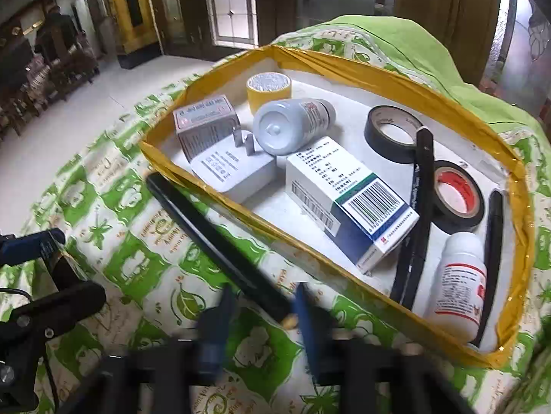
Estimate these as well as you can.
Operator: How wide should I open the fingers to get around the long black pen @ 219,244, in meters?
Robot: 0.015 m
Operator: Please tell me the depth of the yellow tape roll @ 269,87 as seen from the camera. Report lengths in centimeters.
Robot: 17.3 cm
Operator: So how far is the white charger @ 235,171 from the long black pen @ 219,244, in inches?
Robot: 1.8 in
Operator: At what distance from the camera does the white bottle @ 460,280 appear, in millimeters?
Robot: 89 mm
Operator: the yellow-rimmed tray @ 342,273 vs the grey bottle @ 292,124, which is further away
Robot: The grey bottle
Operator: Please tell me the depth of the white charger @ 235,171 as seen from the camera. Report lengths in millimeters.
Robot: 139 mm
